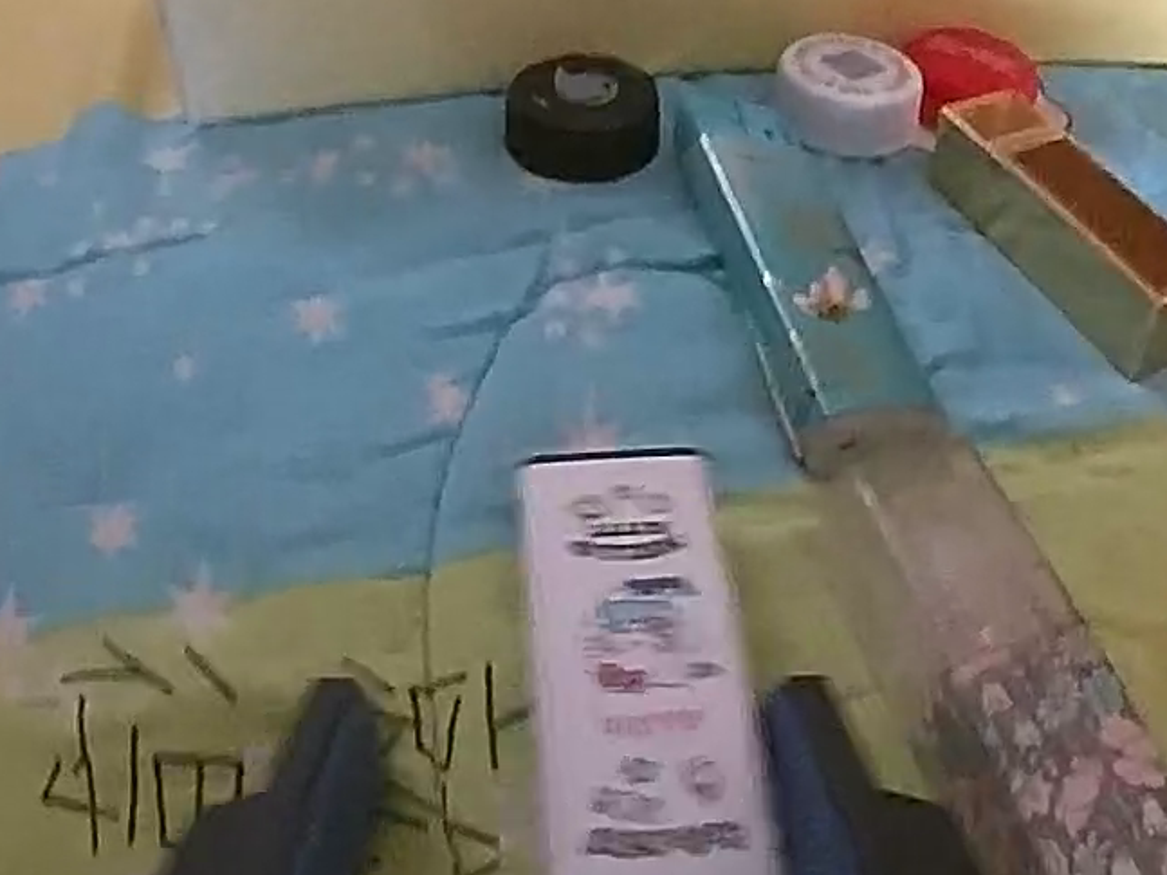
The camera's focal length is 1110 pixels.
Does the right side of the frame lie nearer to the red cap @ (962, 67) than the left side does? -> yes
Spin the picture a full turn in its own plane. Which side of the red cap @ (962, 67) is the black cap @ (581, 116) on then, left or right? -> left
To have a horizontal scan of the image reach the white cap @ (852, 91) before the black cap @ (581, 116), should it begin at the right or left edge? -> right
